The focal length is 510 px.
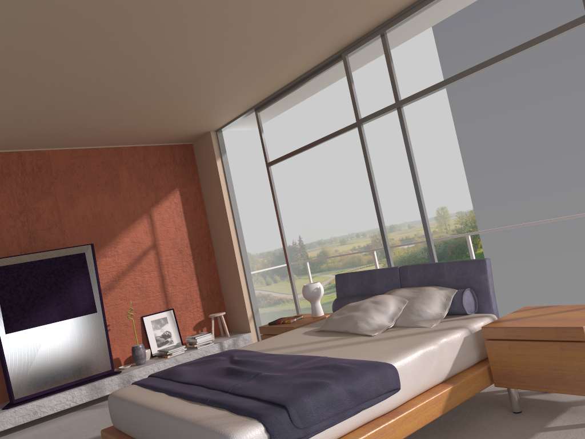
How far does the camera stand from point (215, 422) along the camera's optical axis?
2.43 metres

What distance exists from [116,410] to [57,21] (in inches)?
106

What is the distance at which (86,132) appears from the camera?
20.0 feet

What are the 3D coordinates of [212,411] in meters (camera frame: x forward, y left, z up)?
(2.61, 0.41, -0.99)

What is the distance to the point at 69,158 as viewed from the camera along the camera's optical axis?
21.4 ft

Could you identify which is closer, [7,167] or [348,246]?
[7,167]

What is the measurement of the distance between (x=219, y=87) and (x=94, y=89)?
1290 millimetres

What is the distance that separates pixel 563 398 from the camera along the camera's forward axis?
3267 millimetres

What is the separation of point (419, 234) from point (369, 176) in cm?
1945

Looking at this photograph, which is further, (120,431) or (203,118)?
(203,118)

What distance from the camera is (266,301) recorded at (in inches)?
941

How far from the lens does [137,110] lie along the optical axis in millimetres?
5669

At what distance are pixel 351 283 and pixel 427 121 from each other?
2072cm

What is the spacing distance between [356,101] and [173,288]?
3.73 meters

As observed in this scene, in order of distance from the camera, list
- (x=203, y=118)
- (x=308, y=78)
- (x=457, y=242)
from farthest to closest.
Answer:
1. (x=457, y=242)
2. (x=203, y=118)
3. (x=308, y=78)

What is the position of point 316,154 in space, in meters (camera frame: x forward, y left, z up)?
(24.15, -1.13, 3.12)

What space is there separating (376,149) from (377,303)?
20759 millimetres

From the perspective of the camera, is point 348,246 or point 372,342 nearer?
point 372,342

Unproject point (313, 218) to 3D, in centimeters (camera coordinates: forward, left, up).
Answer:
(2401, -99, 4)

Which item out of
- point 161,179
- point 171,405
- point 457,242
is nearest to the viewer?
point 171,405

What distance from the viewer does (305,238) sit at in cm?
2397

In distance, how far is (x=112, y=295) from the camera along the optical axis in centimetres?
657

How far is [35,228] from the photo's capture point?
616cm
